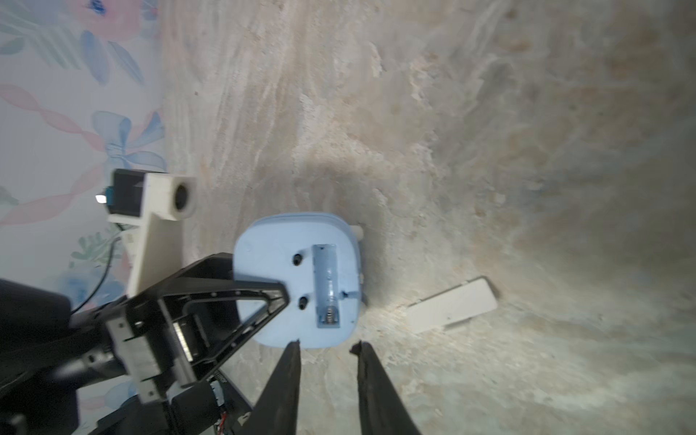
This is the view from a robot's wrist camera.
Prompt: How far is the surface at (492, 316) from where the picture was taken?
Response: 0.144 m or so.

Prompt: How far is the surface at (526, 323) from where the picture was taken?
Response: 0.133 m or so.

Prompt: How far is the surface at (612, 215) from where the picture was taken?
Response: 0.110 m or so.

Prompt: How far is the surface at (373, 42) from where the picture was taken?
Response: 0.182 m or so.

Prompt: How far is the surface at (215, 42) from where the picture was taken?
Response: 0.341 m or so.

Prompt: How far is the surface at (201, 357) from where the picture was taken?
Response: 0.162 m or so.

